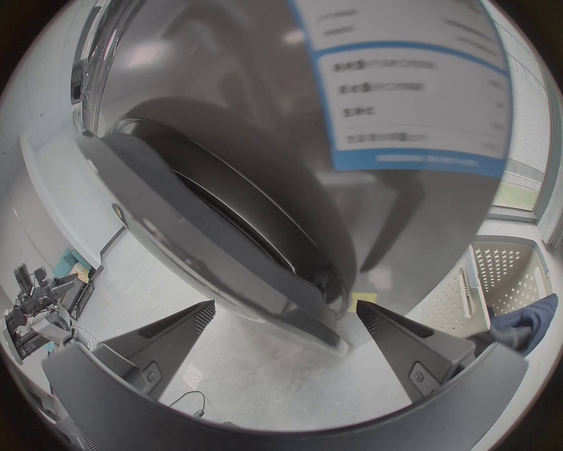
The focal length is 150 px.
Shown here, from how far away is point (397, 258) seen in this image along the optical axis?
6.8 centimetres

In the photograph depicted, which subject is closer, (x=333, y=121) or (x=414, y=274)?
(x=333, y=121)

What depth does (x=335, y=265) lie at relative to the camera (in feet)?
0.295

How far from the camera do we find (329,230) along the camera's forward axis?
0.073m

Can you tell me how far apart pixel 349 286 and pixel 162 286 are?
4.150ft

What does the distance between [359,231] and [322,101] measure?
55 millimetres

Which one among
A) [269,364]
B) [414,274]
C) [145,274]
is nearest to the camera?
[414,274]

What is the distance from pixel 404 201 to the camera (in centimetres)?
4.8

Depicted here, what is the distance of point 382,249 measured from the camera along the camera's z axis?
0.067 metres

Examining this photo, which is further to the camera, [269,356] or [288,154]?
[269,356]

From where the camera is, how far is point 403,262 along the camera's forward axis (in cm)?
6.7

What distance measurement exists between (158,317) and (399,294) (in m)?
1.166

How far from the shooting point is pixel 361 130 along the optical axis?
39mm

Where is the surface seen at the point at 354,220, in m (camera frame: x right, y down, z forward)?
(0.032, -0.002, 0.063)

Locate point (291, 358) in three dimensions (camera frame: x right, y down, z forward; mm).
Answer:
(34, 474, 435)

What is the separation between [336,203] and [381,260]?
4.4 cm

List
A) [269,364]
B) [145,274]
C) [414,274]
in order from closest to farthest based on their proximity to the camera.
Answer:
[414,274] → [269,364] → [145,274]

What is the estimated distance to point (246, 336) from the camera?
537 mm

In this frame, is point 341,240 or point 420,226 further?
point 341,240

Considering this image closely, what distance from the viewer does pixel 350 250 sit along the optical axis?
7.7cm

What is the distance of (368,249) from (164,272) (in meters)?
1.396

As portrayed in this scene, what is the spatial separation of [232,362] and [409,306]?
2.194 feet

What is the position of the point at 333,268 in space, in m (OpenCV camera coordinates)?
(0.033, 0.027, 0.093)
